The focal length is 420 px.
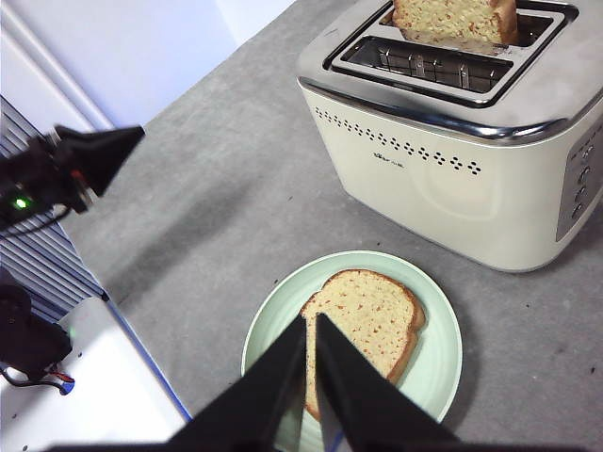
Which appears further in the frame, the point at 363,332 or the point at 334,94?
the point at 363,332

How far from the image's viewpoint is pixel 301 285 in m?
0.456

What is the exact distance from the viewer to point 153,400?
43.9 cm

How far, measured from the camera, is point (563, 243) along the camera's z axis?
35.7 centimetres

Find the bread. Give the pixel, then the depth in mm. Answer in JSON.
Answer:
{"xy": [366, 319], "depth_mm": 390}

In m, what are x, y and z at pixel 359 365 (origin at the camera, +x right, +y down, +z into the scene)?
(0.011, 0.030, 0.089)

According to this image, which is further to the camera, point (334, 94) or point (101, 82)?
point (101, 82)

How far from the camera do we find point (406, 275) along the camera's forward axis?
41.0 centimetres

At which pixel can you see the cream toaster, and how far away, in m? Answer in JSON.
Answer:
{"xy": [443, 179], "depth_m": 0.323}

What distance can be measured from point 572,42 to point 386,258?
231 millimetres

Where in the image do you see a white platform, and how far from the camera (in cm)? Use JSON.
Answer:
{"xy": [105, 377], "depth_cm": 47.7}

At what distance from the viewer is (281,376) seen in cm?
8.6

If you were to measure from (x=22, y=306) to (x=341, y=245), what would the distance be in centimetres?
35.2

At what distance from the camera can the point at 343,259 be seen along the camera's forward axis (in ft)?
1.480

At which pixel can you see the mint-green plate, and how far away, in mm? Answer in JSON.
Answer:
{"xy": [443, 359], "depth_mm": 360}

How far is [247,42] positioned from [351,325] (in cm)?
68.6

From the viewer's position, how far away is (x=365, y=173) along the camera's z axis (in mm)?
410

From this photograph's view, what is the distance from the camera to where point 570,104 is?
0.252m

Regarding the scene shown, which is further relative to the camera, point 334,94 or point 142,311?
point 142,311

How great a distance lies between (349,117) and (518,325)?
0.227 meters

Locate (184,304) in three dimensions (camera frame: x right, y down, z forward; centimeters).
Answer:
(-14.8, 9.5, 50.4)
